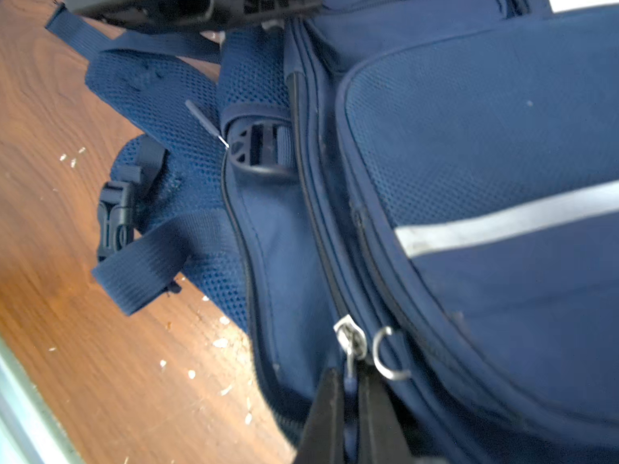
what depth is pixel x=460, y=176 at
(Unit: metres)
0.085 m

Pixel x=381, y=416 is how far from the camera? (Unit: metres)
0.069 m

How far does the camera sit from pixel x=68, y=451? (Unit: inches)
7.3 in

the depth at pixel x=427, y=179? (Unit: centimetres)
8.7 cm

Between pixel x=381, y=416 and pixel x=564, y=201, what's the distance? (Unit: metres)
0.082 m

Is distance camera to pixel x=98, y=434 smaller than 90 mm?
no

